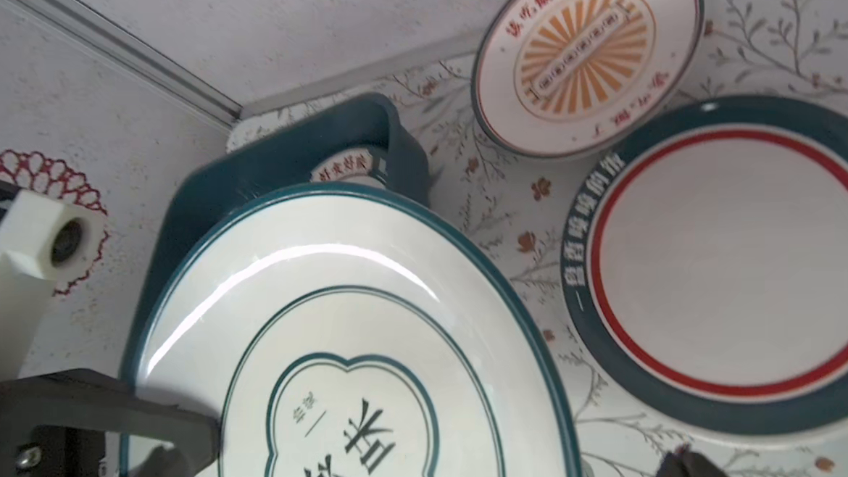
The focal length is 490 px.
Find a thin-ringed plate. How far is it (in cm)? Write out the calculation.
Pixel: (761, 256)
Edge pixels: (761, 96), (761, 444)
Size in the image = 444 - 96 = 348 px
Physical size ≈ 17.4 cm
Distance from the camera = focal length · physical size / size in the image = 490 · 17.4 / 348 = 24.5 cm
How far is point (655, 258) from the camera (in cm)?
29.4
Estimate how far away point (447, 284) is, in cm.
15.2
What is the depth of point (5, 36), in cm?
56.3
